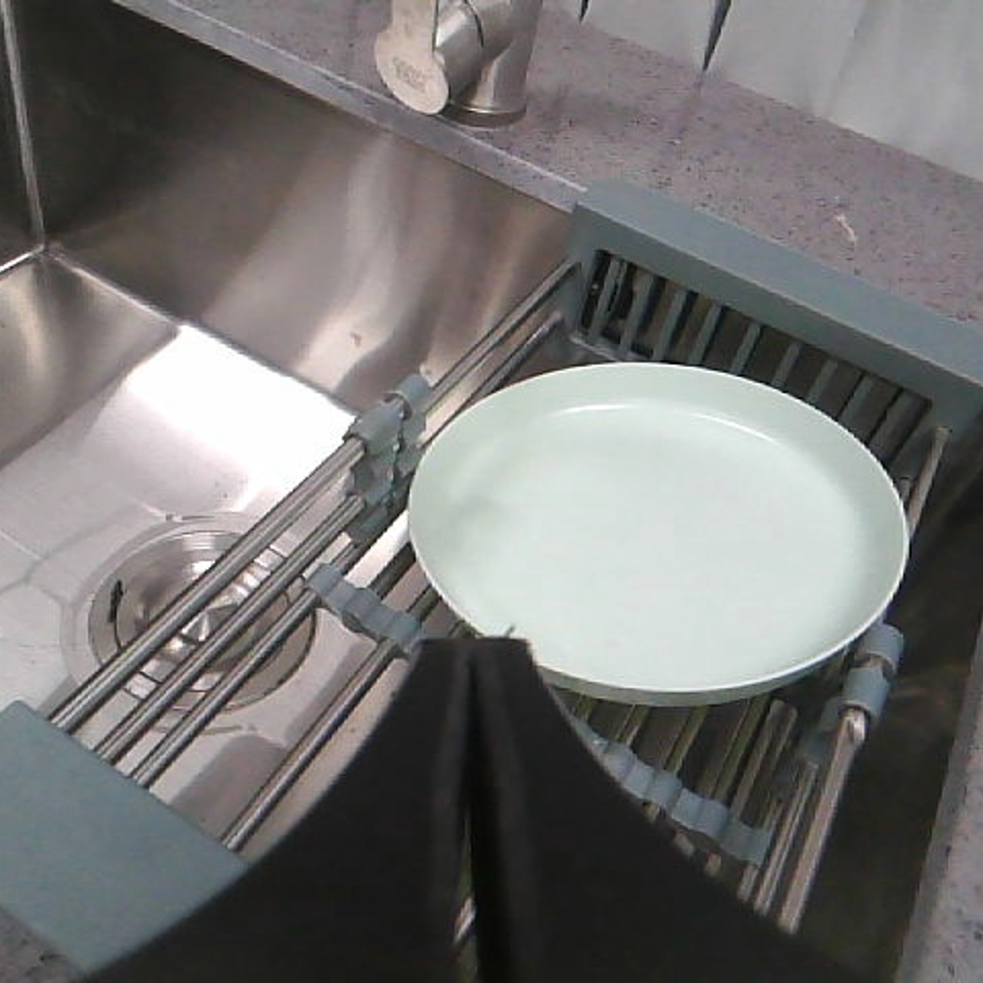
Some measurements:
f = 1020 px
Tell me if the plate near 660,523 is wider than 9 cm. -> yes
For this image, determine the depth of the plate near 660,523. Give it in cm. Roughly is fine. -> ~38 cm
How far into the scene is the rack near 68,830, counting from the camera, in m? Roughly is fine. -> ~0.20 m
